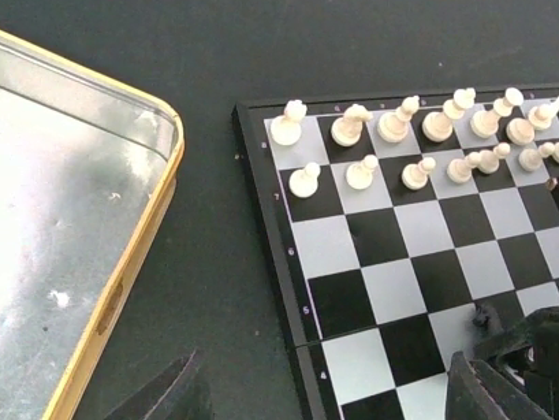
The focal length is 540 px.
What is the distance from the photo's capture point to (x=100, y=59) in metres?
0.317

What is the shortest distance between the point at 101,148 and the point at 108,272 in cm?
6.8

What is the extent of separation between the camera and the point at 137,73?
31.9 centimetres

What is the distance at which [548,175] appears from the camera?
1.145 ft

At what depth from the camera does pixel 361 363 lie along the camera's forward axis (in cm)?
27.1

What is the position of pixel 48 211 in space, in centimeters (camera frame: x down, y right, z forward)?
(0.1, -11.4, 27.5)

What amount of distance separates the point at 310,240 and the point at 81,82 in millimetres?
137

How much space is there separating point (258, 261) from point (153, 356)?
0.071 m

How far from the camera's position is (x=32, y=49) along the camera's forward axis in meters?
0.247

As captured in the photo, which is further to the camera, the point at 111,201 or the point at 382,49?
the point at 382,49

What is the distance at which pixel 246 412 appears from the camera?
26.4cm

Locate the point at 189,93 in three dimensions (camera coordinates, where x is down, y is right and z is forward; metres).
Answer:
(-0.069, -0.053, 0.322)

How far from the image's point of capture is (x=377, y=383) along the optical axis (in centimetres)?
26.9

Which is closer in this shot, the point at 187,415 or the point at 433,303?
the point at 187,415

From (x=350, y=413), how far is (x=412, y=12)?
11.46 inches

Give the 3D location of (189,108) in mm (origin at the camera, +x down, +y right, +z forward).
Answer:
(-59, -52, 318)

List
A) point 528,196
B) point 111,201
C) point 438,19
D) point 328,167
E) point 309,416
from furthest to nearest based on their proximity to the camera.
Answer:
point 438,19, point 528,196, point 328,167, point 111,201, point 309,416

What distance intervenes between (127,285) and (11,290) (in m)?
0.052

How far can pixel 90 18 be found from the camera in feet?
1.067

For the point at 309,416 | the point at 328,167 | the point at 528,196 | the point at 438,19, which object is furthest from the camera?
the point at 438,19

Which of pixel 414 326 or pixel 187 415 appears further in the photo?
pixel 414 326

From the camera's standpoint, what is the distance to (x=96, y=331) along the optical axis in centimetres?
23.6

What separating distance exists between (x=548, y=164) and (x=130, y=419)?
35.3cm
